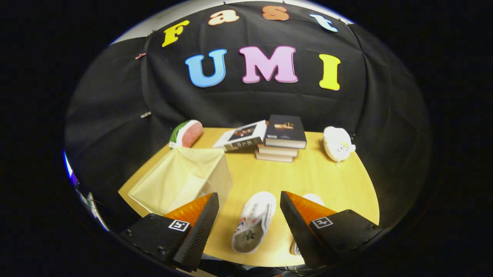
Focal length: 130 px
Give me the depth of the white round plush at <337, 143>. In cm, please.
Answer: 45.9 centimetres
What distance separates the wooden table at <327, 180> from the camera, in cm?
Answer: 38.6 centimetres
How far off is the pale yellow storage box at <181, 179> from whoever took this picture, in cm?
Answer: 41.6 centimetres
